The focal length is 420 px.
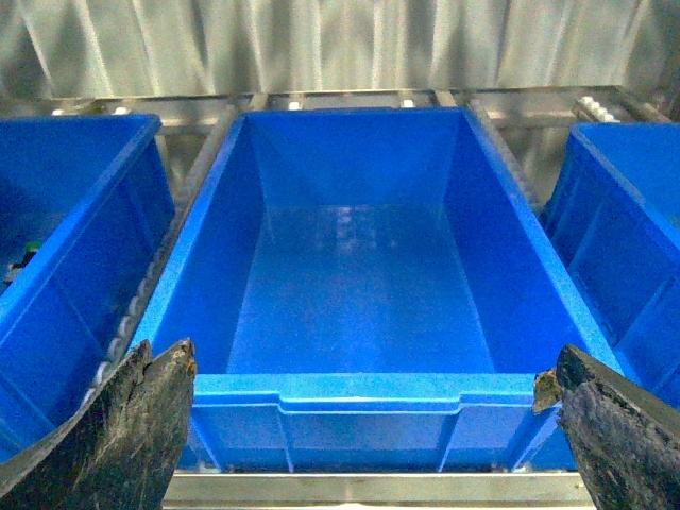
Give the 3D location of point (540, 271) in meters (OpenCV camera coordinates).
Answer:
(0.186, 0.011, 0.392)

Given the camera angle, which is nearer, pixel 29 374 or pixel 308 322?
pixel 29 374

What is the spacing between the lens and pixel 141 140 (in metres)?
0.594

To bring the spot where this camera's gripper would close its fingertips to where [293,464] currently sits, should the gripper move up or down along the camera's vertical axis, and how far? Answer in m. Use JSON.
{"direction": "down", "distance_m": 0.171}

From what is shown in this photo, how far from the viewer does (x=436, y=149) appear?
712 mm

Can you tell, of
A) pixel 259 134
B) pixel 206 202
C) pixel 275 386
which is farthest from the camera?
pixel 259 134

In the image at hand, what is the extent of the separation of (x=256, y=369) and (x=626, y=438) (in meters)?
0.476

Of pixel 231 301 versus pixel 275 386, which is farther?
pixel 231 301

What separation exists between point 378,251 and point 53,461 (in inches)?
24.65

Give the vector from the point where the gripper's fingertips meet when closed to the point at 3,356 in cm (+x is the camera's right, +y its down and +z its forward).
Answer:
(-29.3, 5.9, 25.4)

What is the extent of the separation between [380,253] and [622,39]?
31.77 inches

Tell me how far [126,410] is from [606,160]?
600 mm

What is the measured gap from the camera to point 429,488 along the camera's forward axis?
382mm

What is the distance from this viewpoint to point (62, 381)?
42.2 centimetres

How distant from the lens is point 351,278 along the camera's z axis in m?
0.632

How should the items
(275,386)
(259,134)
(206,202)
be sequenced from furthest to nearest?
(259,134)
(206,202)
(275,386)

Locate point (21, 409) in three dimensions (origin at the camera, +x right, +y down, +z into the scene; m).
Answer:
(-0.283, 0.133, 0.372)

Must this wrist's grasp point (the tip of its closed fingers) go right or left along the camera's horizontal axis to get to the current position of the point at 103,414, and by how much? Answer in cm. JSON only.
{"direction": "left", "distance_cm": 5.0}

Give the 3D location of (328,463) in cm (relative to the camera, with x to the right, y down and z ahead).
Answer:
(-1.1, 19.1, 39.5)

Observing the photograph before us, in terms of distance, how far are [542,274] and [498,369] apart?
0.489 feet

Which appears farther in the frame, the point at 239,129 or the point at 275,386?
the point at 239,129

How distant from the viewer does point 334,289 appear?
2.026ft

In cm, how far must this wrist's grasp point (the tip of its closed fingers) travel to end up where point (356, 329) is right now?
46.4

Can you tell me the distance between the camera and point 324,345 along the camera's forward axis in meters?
0.541

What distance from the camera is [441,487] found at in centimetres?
38.1

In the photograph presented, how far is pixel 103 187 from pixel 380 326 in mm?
383

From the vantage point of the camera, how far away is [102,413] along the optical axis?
74mm
